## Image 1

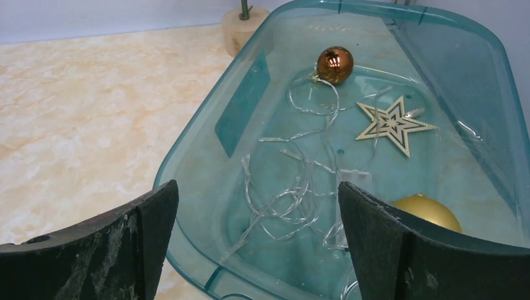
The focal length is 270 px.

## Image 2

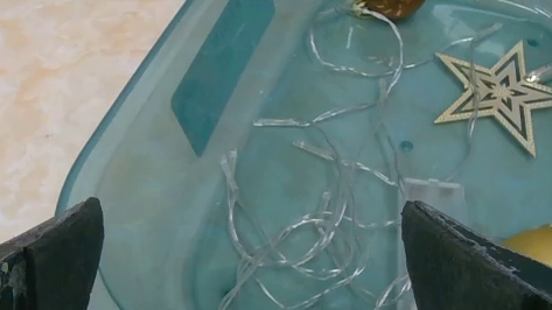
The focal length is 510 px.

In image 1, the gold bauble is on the right.
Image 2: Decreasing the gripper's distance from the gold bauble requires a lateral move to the right.
